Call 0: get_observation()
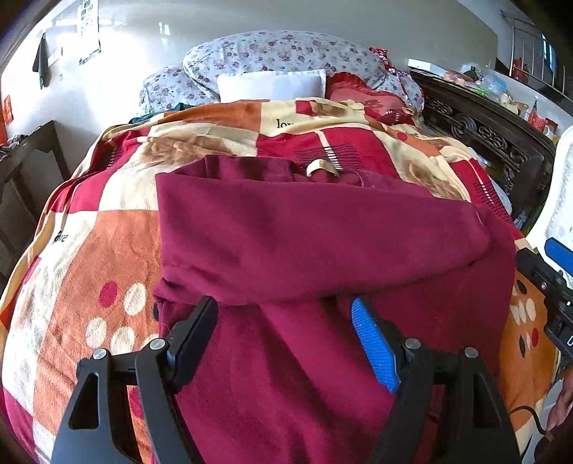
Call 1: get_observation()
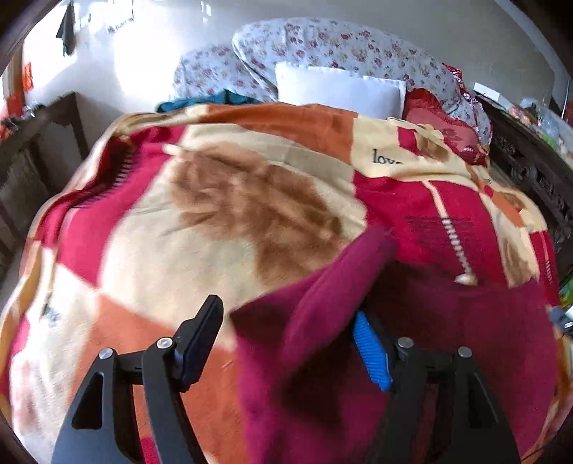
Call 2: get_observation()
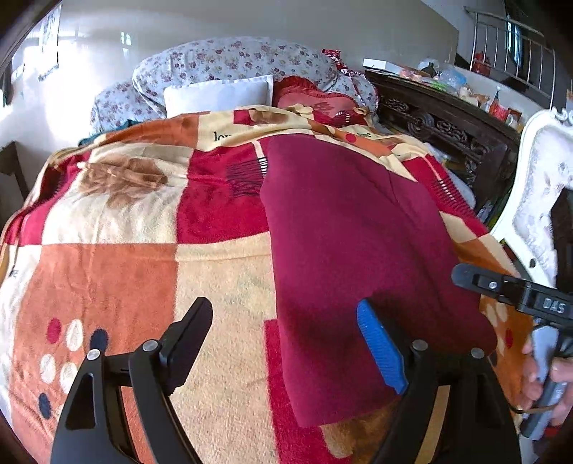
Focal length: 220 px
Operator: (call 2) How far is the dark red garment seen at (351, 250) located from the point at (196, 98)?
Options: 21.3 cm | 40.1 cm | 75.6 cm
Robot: 75.6 cm
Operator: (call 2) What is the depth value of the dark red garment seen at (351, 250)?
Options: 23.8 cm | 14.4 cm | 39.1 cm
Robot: 14.4 cm
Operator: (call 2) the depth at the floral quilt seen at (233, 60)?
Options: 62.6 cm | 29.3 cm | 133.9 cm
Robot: 62.6 cm
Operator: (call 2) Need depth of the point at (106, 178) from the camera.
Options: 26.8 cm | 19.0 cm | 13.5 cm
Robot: 26.8 cm
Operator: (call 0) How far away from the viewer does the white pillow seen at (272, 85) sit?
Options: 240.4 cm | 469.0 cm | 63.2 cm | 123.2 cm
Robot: 63.2 cm
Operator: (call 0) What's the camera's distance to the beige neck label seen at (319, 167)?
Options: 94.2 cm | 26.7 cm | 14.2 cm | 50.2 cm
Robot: 26.7 cm
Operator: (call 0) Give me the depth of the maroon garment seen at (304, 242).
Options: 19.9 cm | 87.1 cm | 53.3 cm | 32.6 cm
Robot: 19.9 cm
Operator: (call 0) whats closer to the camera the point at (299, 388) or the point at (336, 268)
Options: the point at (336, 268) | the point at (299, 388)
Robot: the point at (299, 388)
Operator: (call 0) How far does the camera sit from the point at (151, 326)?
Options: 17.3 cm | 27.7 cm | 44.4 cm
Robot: 17.3 cm
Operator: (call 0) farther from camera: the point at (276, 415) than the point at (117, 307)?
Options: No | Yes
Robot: No
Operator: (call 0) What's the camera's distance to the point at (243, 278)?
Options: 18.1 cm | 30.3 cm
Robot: 18.1 cm
